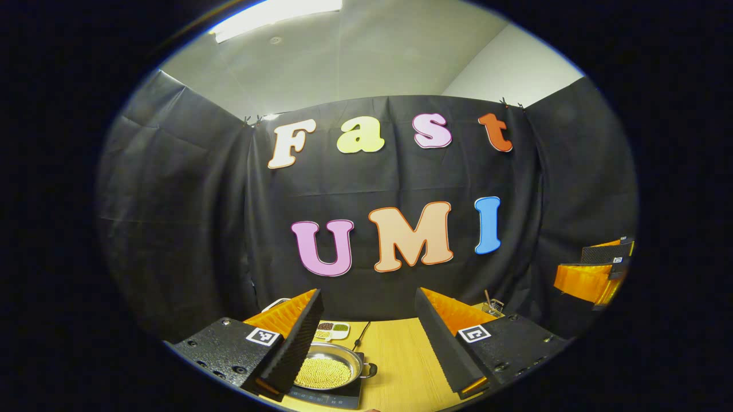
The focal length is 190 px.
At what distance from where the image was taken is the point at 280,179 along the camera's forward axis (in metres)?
0.696

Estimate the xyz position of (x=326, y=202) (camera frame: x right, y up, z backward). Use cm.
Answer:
(-15.2, 2.9, -67.0)

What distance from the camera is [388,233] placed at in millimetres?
634

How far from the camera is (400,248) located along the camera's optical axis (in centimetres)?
62.6

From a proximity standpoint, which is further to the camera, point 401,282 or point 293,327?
point 401,282

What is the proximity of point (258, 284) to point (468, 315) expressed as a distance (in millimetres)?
917

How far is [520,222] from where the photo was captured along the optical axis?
1.700 feet

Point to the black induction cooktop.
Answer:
[323,396]

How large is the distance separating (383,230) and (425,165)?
0.993 feet

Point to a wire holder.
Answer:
(492, 306)

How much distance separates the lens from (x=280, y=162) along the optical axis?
692 millimetres

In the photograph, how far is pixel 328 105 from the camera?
0.668 metres

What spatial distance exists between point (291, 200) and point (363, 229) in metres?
0.317

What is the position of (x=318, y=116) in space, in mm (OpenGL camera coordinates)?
(-210, 458, -675)

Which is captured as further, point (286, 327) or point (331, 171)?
point (331, 171)

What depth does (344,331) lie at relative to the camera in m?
0.545

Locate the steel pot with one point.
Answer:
(353, 360)

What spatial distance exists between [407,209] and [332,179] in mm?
299

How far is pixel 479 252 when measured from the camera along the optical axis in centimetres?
57.1
